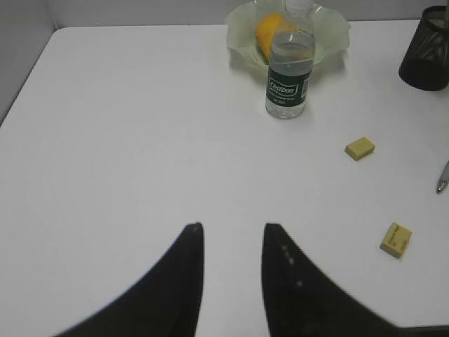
Query: Give me the fingertip distance to the bottle. Use cm.
Result: 36.1
Query: Which way, and how far, should the hand shift sideways to be centered on the yellow eraser at pixel (395, 242) in cm?
Result: 17.5 right
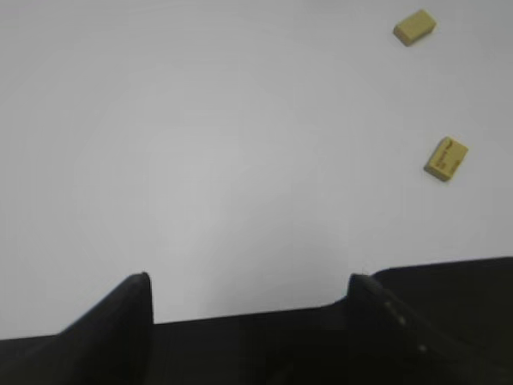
Query: Give me the fingertip distance to the yellow eraser at pixel (419, 25). Use cm.
Result: 35.8
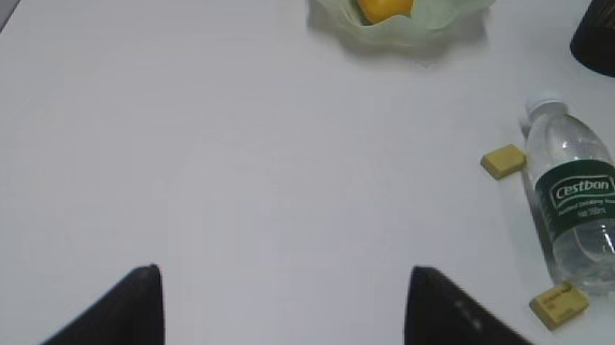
Query: Give me the fingertip distance to the bottle. Use cm.
Result: 34.3
